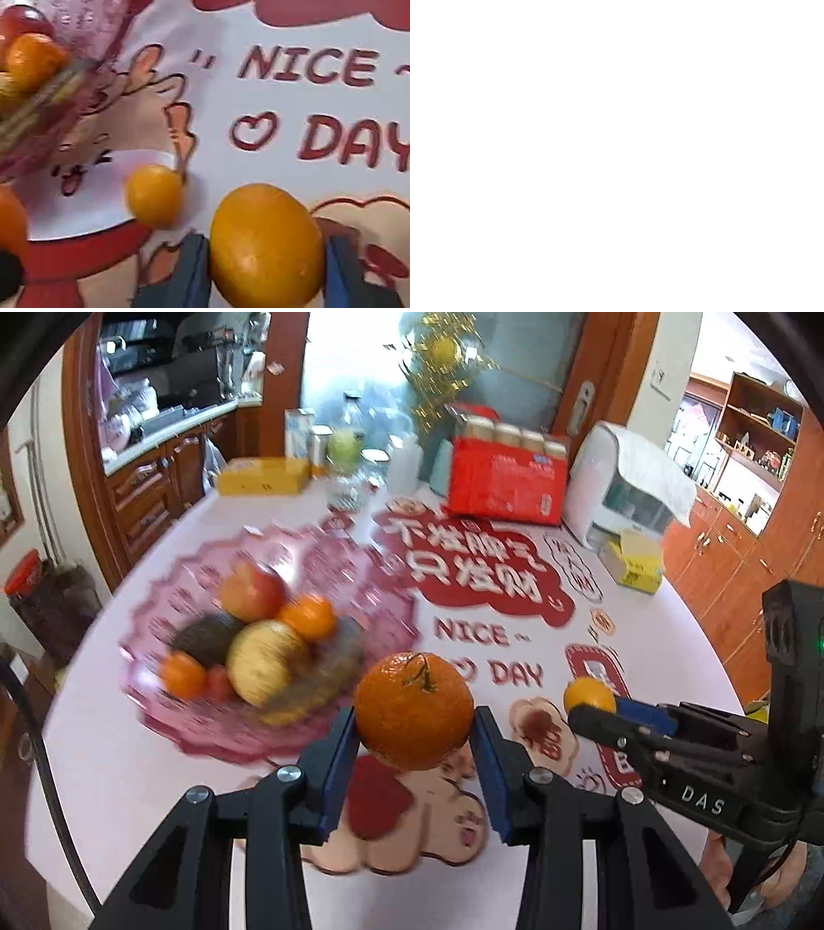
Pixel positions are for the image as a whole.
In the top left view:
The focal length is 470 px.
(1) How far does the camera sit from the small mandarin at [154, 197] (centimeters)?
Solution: Depth: 24.0 centimeters.
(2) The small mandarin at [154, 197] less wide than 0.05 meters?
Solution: Yes
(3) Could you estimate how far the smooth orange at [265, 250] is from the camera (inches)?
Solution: Estimated at 4.2 inches.
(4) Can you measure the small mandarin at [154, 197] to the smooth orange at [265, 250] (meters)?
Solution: approx 0.145 meters
